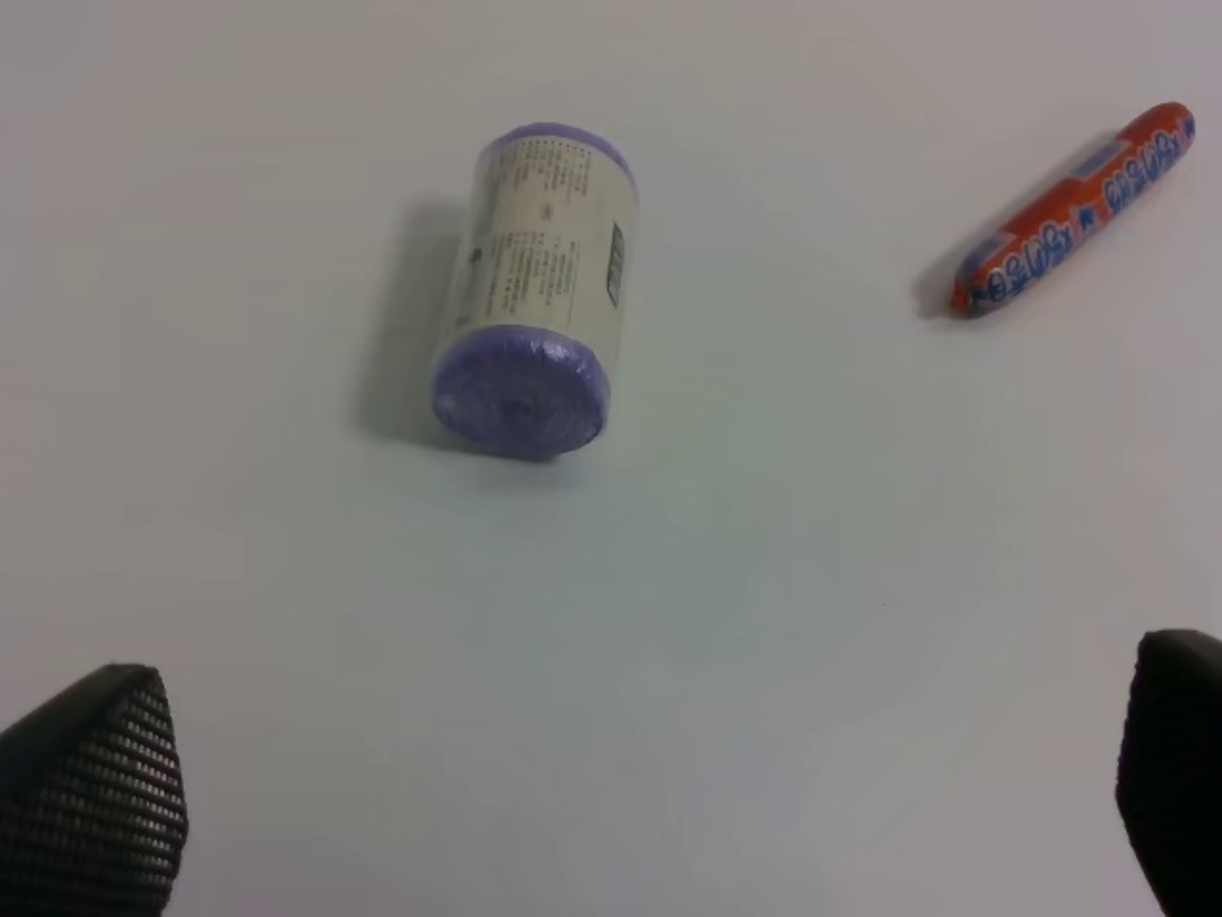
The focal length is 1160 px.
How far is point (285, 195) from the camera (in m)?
0.48
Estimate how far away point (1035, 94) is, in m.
0.56
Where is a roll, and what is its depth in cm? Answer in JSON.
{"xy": [527, 348], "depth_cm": 37.1}
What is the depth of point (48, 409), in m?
0.41
